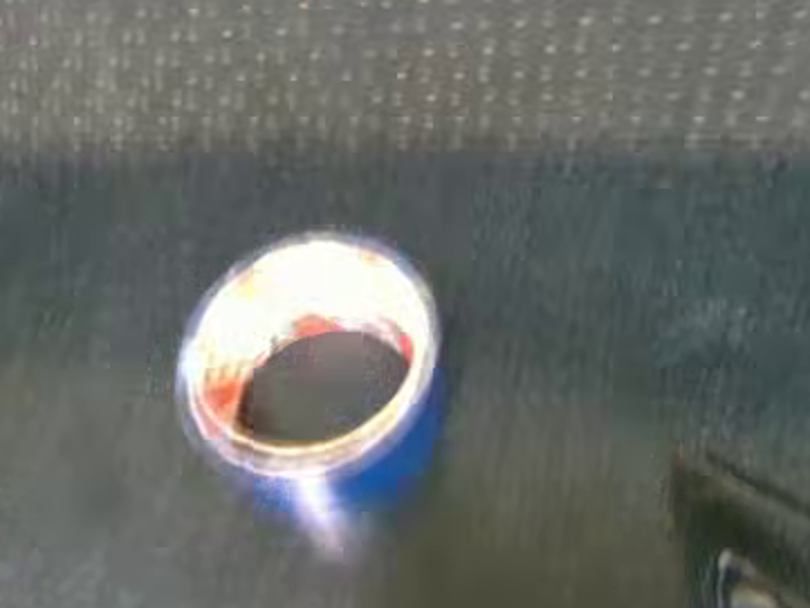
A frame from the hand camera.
The tape seen at (315, 380): how far in front of the fingers, along the direction the hand points? Answer in a sentence.
=> The remaining forward travel before the fingers are even with the tape seen at (315, 380) is 16.3cm.
